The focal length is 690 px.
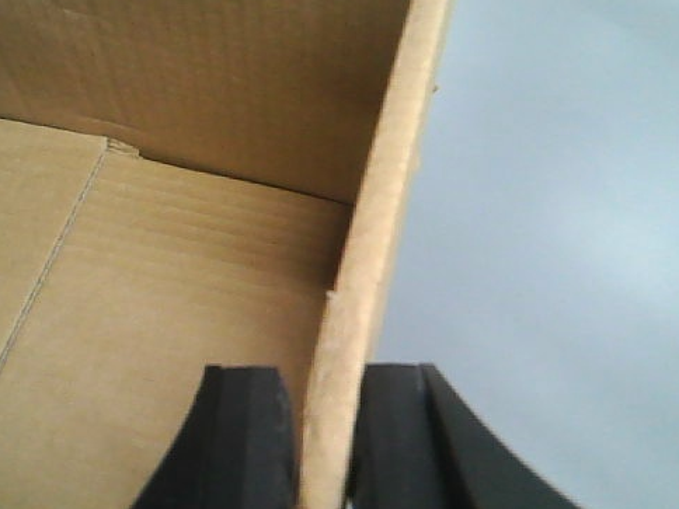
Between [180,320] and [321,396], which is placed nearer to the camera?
[321,396]

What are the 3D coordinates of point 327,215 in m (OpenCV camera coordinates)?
(-0.006, -0.019, 0.340)

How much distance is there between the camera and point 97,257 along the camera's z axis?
32.4cm

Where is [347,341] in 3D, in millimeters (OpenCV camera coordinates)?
(1, 13, 103)

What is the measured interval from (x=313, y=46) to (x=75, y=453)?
0.191 m

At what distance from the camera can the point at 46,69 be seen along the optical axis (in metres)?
0.299

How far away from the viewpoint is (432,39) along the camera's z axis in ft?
0.434

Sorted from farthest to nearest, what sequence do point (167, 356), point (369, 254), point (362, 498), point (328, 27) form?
point (167, 356)
point (328, 27)
point (369, 254)
point (362, 498)

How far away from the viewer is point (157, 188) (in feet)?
1.135

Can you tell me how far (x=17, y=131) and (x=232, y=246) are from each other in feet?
0.413

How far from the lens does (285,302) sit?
0.311 metres

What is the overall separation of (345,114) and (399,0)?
70 mm

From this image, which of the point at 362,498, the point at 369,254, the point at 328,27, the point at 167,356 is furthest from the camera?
the point at 167,356

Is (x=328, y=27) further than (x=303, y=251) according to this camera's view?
No

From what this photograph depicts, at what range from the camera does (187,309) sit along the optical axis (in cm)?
32.0

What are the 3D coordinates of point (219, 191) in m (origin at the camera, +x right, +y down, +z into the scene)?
(-0.061, -0.032, 0.350)

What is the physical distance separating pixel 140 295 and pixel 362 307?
0.772ft

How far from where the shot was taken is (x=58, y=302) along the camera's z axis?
314mm

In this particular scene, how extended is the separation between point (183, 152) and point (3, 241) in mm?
96

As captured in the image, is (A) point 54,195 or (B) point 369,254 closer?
(B) point 369,254

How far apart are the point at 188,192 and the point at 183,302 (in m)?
0.059

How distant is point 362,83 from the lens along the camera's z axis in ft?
0.869

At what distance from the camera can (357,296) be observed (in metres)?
0.107
